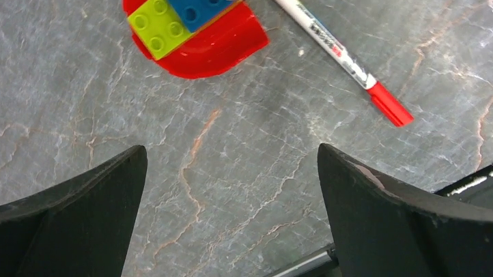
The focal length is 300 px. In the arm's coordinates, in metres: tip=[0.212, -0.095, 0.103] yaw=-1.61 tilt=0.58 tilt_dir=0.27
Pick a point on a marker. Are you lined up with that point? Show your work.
Marker: at (386, 102)
Where the gripper would land: (254, 99)
Error right in the picture ~ 0.096 m
Error up in the picture ~ 0.004 m
Picture right, in the arm's axes = (cos(yaw), sin(yaw)) = (cos(-1.61), sin(-1.61)) = (-0.039, -0.999)
Picture up, in the arm's axes = (-sin(yaw), cos(yaw)) = (0.999, -0.039)
Move = error right * picture right + error up * picture up = 0.096 * (-0.039, -0.999) + 0.004 * (0.999, -0.039) = (0.000, -0.096) m
New position = tip + move = (0.212, -0.095) + (0.000, -0.096) = (0.212, -0.191) m
Distance to move = sqrt(0.000**2 + (-0.096)**2) = 0.096 m
Lined up (within 0.02 m)? 0.096 >= 0.02, so no
